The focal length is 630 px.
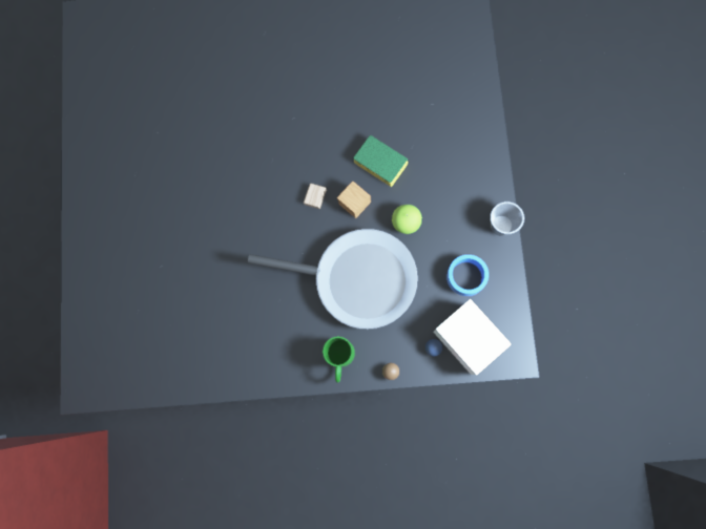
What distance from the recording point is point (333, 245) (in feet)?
4.943

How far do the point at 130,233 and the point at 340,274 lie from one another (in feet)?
1.800

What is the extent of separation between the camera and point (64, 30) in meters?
1.699

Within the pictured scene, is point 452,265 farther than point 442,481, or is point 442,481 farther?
point 442,481

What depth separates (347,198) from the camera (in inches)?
59.47

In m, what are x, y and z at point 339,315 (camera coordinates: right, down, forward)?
(-0.031, 0.121, 1.486)

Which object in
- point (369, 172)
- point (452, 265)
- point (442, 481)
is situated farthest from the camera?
point (442, 481)

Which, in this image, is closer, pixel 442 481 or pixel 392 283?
pixel 392 283

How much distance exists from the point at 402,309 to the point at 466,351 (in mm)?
180

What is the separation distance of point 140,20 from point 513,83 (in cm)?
137.8

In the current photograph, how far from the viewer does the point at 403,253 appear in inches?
59.21

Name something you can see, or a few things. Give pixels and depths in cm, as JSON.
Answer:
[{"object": "box", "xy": [472, 338], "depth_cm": 140.0}, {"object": "cup", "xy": [506, 218], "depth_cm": 153.3}, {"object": "mug", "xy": [338, 354], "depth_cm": 149.6}, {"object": "sponge", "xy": [380, 161], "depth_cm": 154.5}]

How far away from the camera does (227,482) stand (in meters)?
2.182

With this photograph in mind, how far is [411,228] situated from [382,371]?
0.344 meters

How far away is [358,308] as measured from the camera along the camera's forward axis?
59.59 inches

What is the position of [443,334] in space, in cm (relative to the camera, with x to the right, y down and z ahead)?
(20.4, 15.7, 140.5)

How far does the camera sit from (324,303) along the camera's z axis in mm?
1479

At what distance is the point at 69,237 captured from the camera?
62.64 inches
